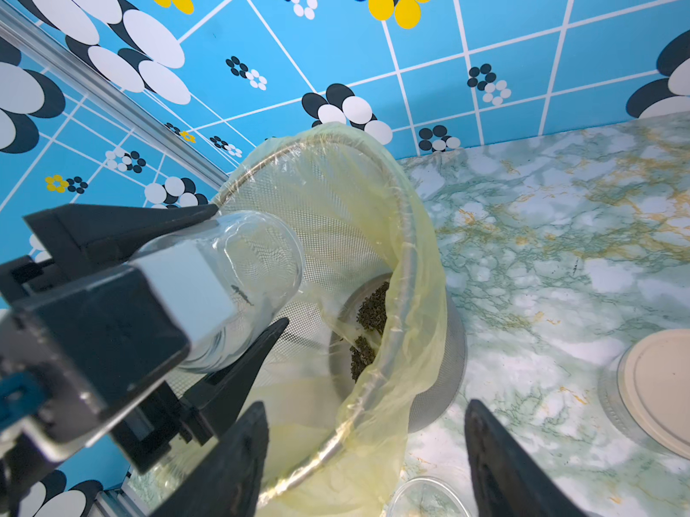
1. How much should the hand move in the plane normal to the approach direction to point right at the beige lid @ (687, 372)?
right 22.9 cm and down 7.2 cm
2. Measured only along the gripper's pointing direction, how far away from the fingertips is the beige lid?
about 8.5 cm
